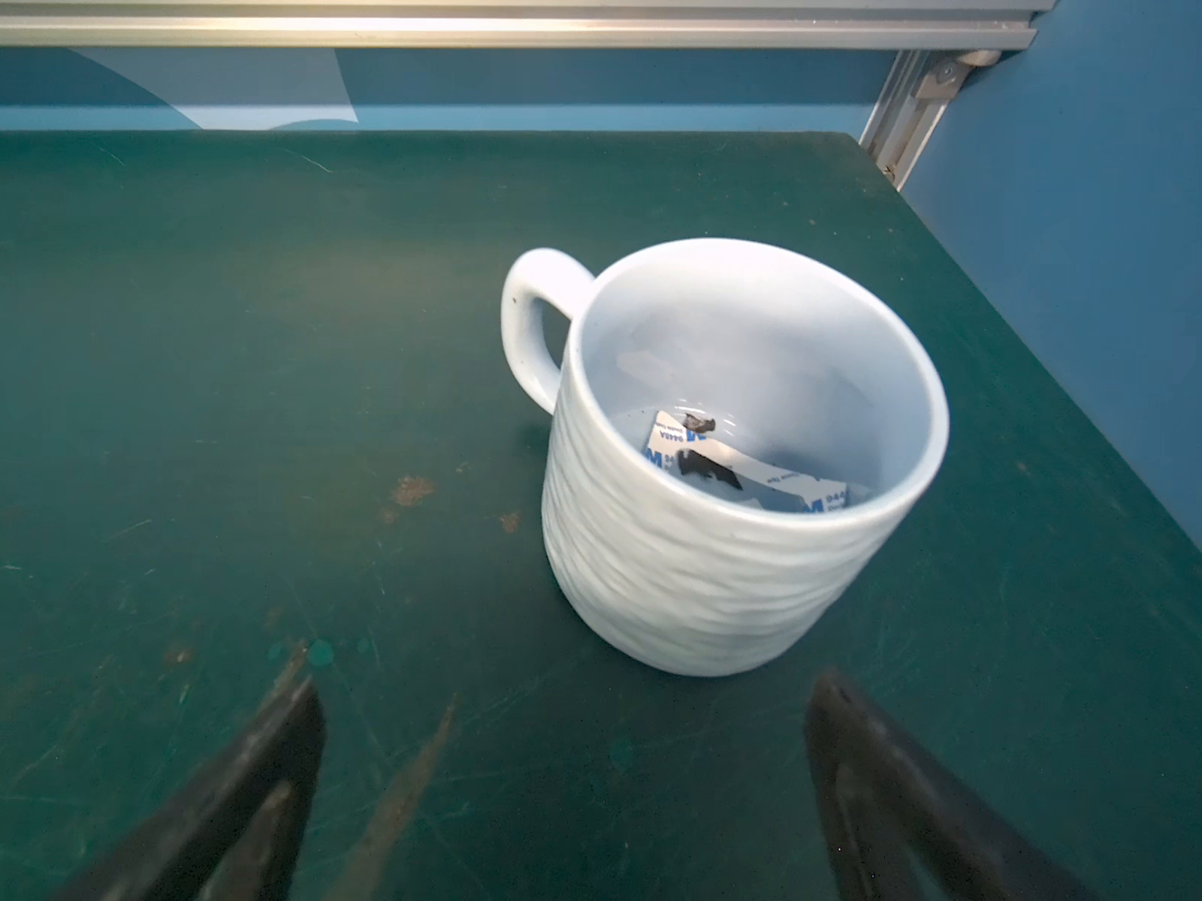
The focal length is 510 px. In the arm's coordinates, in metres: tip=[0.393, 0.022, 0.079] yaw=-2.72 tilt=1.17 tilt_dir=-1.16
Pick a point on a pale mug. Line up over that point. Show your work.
Pale mug: at (724, 329)
Going straight down, the gripper lands at: (539, 761)
Offset right in the image ≈ 0.060 m
Offset up in the image ≈ 0.108 m
Image right, in the arm's axes = (cos(yaw), sin(yaw)) = (cos(-2.72), sin(-2.72)) = (-0.912, -0.409)
Image up, in the arm's axes = (-sin(yaw), cos(yaw)) = (0.409, -0.912)
Move = offset right × image right + offset up × image up = 0.060 × (-0.912, -0.409) + 0.108 × (0.409, -0.912) = (-0.011, -0.123) m
New position = tip + move = (0.393, 0.022) + (-0.011, -0.123) = (0.382, -0.101) m
Length of the move = √((-0.011)² + (-0.123)²) = 0.123 m
Lined up before moving (within 0.02 m)? 0.123 ≥ 0.02, so no
